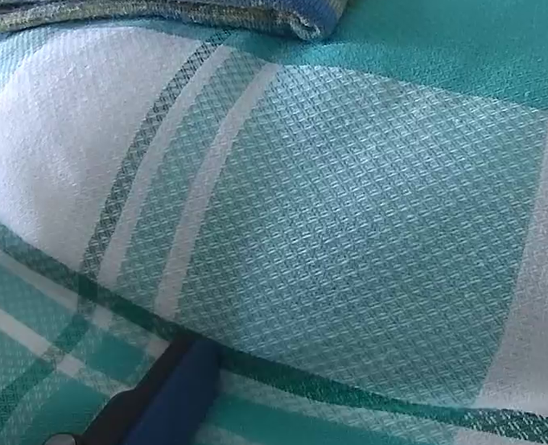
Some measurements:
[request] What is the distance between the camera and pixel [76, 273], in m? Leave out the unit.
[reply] 0.106
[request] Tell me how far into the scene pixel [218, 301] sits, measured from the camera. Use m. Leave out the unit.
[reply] 0.095
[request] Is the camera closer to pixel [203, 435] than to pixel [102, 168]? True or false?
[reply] True.
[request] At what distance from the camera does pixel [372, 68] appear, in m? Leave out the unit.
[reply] 0.116
